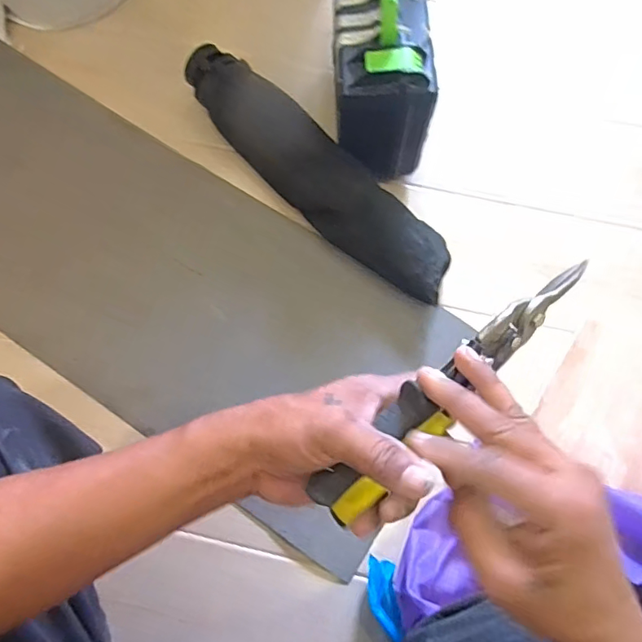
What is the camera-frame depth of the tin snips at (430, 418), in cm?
33.6
